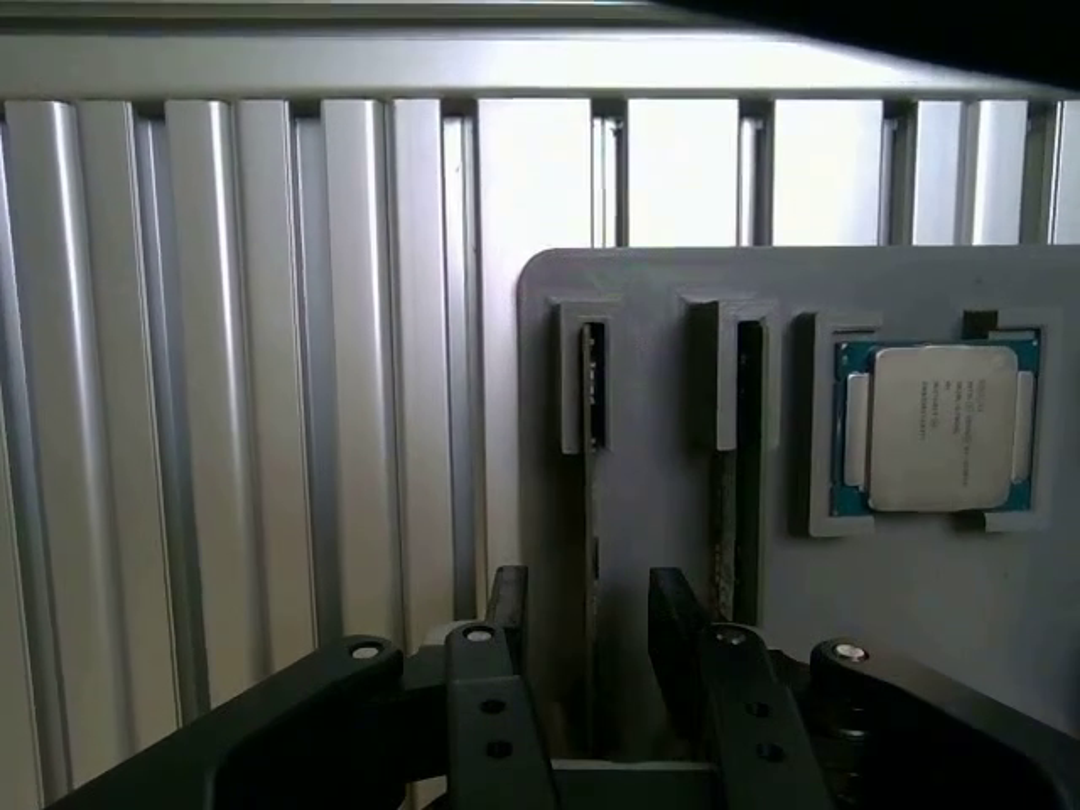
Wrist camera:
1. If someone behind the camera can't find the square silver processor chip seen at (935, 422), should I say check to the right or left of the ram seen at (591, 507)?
Right
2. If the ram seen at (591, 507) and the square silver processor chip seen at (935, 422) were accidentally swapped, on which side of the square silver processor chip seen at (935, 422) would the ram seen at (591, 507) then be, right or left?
Right
